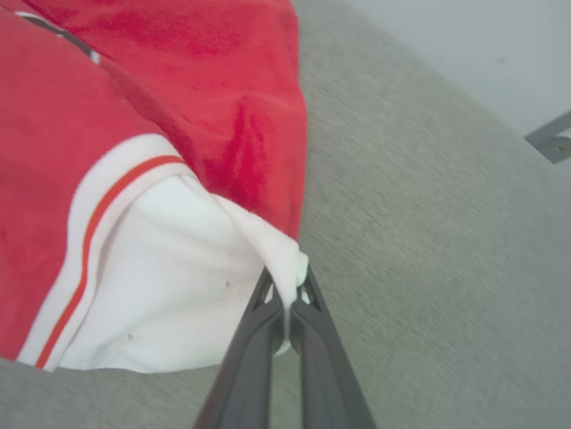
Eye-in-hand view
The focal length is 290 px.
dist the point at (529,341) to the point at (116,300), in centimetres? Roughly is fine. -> 26 centimetres
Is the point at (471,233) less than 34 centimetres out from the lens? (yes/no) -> Yes
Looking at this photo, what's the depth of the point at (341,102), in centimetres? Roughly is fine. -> 22 centimetres
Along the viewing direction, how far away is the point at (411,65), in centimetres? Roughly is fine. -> 25 centimetres
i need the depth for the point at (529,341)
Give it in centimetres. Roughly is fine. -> 20 centimetres
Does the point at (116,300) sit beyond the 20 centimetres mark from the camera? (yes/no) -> No
